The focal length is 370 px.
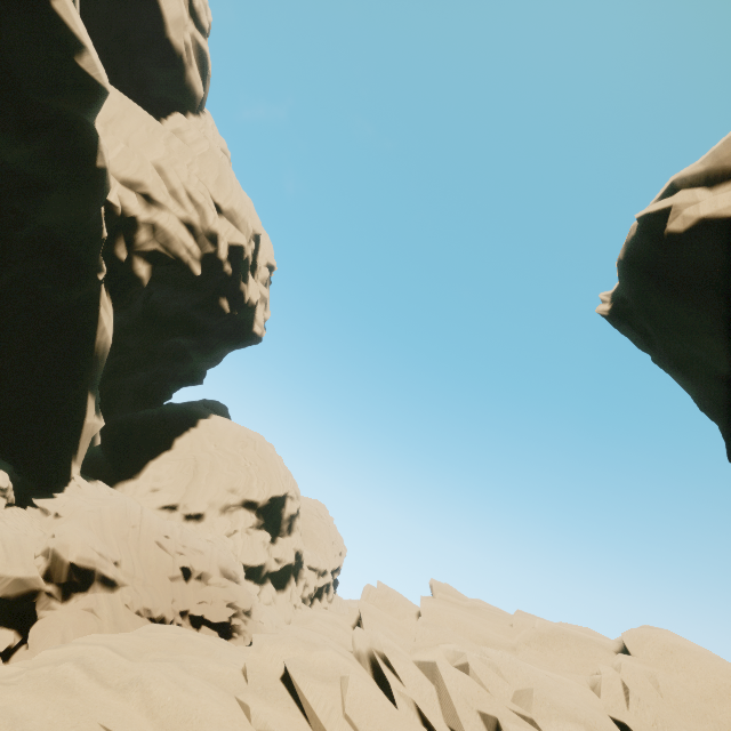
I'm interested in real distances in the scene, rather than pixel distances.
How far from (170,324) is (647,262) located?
3281 centimetres

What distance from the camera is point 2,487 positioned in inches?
555

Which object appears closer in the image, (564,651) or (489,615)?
(564,651)

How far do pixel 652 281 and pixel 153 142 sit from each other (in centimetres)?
3152

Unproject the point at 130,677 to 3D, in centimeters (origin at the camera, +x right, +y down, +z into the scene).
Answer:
(-285, 379, 444)

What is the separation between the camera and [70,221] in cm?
1722

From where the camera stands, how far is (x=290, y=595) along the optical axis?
122 feet

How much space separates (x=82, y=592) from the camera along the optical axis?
1278 centimetres

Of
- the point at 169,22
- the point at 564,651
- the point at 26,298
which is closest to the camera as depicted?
the point at 564,651

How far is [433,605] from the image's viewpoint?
26.4 ft

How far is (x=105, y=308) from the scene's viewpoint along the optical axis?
815 inches

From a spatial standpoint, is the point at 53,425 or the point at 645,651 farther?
the point at 53,425

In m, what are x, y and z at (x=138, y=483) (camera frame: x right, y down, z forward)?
(-16.48, 8.59, 26.56)

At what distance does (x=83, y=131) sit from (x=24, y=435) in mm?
14015

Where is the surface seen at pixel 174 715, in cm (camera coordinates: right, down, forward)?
(-219, 401, 419)

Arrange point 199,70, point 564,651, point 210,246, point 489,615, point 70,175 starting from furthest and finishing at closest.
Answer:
point 199,70
point 210,246
point 70,175
point 489,615
point 564,651

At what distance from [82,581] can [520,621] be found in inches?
560

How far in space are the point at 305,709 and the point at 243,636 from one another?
2098cm

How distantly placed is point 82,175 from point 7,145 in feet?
7.75

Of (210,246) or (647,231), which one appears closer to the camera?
(647,231)

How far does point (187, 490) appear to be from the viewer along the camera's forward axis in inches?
1059

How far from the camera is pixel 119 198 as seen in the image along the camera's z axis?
21.1 m

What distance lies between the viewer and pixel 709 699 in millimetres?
5055
